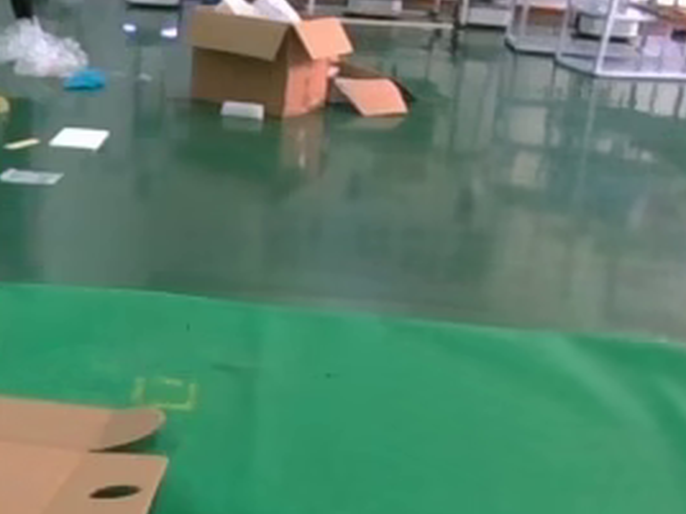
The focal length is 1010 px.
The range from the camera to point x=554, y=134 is 415 centimeters.
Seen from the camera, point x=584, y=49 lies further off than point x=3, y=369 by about 468 centimeters.
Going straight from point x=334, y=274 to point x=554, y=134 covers 171 centimeters.
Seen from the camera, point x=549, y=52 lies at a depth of 539 centimeters.
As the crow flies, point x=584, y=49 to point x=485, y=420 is 494 centimeters.
